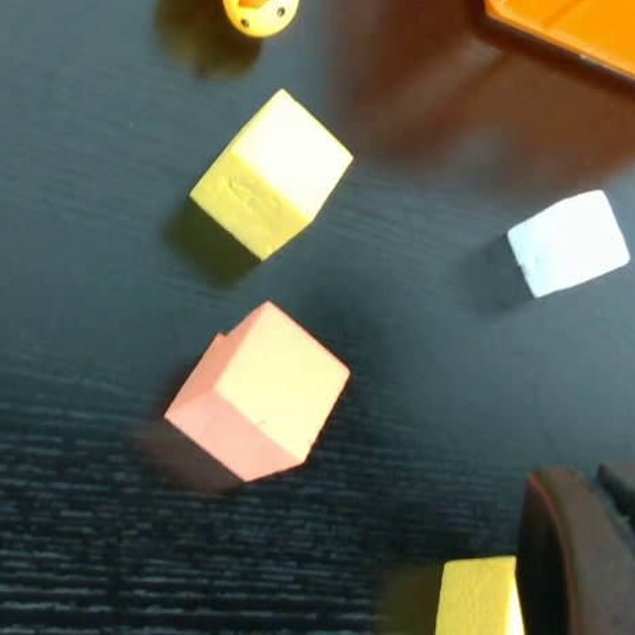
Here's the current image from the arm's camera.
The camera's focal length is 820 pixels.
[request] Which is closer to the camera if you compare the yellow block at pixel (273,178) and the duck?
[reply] yellow block
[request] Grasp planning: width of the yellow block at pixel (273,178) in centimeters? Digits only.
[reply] 5.1
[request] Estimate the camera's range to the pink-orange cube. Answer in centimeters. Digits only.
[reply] 25.1
